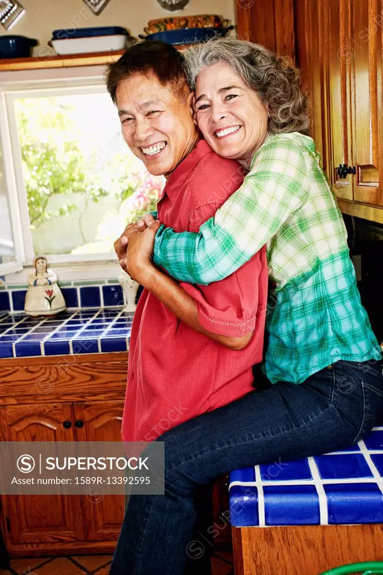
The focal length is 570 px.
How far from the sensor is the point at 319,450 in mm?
1239

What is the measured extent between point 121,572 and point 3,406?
1.33m

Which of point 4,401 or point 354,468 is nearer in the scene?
point 354,468

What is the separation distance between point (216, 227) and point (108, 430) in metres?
1.46

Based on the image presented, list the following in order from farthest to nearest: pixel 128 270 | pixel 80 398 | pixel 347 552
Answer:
pixel 80 398 > pixel 128 270 > pixel 347 552

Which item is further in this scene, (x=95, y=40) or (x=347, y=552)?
(x=95, y=40)

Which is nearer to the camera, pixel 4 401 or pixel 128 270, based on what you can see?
pixel 128 270

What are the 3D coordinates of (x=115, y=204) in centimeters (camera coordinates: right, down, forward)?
(-39, -42, 293)

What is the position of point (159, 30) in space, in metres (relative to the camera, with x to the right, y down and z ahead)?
(-0.14, -1.13, 2.50)

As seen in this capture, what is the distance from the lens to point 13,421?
2.36 m

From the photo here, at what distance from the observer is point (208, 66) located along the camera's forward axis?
1.34 metres

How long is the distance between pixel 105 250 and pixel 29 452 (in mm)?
1079

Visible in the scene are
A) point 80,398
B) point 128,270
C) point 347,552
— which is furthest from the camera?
point 80,398

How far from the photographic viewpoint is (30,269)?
9.53 ft

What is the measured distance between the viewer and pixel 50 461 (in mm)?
2395

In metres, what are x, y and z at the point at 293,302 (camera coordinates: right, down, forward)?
(0.23, 0.03, 1.30)

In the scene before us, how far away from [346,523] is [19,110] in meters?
2.49

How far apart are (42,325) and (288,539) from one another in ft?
5.67

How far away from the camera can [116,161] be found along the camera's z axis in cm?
288

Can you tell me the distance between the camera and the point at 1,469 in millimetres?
2404

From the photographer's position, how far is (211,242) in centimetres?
113

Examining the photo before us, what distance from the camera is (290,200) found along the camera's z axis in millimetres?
1196

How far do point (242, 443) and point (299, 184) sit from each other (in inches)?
22.0
